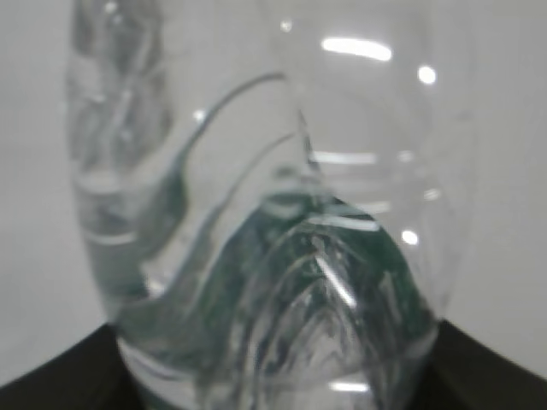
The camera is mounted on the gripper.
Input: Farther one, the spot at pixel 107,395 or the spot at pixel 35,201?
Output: the spot at pixel 35,201
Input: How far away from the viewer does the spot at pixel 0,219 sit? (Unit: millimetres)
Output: 221 millimeters
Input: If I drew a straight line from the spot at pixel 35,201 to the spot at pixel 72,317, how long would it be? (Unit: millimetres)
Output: 74 millimeters
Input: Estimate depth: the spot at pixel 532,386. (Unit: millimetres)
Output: 63 millimeters
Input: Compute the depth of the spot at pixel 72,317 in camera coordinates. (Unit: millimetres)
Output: 257 millimeters
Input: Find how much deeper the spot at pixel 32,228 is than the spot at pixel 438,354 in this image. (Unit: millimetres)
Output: 164 millimeters
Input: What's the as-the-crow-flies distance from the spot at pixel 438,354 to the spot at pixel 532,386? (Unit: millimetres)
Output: 15 millimeters
